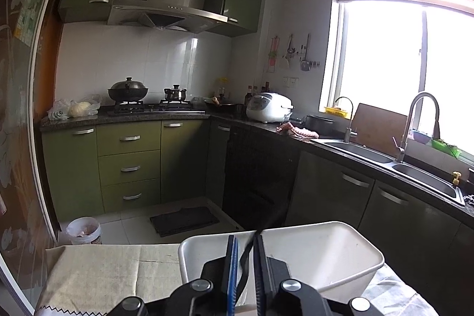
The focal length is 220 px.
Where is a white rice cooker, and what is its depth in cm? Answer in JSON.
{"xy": [270, 107], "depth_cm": 140.9}
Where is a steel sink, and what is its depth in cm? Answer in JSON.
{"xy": [423, 176], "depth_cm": 88.2}
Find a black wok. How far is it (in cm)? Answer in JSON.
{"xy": [128, 91], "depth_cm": 131.9}
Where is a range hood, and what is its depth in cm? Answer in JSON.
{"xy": [170, 6], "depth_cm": 114.9}
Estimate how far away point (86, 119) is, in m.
1.10
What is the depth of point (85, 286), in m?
0.23
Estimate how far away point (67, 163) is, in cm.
111.5
